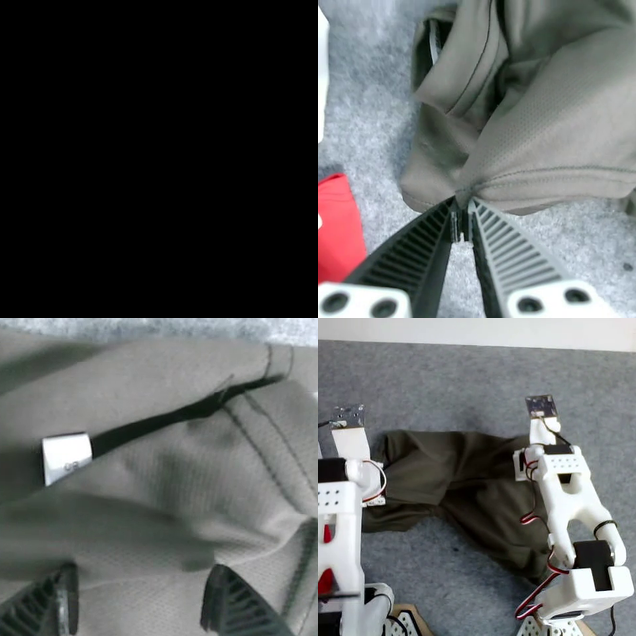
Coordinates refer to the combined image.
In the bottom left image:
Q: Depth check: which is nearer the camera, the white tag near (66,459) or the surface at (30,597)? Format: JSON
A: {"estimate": "surface at (30,597)"}
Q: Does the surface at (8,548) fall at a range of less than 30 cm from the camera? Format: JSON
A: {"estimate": true}
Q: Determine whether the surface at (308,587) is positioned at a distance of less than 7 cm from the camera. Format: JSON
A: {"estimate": false}
